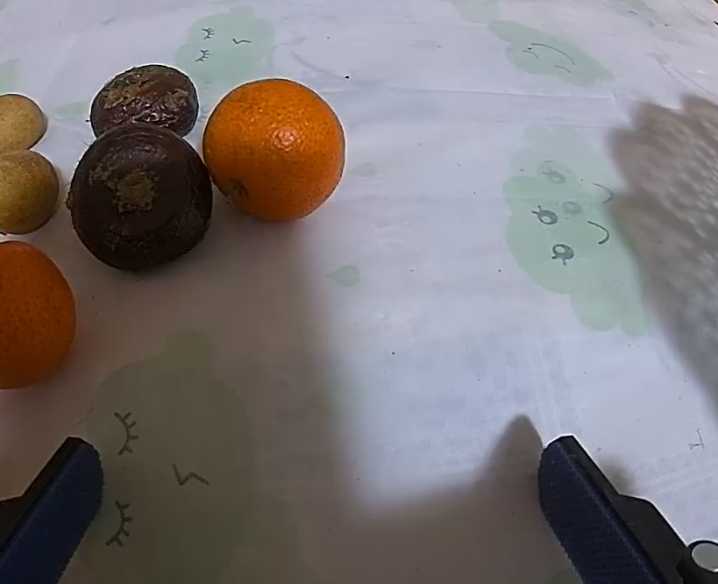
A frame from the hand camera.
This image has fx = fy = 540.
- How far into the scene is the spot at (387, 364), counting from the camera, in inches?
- Around 5.0 inches.
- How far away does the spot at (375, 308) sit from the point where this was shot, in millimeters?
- Around 137 millimeters.
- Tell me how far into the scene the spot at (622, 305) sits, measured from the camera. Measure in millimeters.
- Around 141 millimeters.
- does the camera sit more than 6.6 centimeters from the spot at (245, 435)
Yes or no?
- Yes.
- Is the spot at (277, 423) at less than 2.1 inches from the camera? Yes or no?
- No.
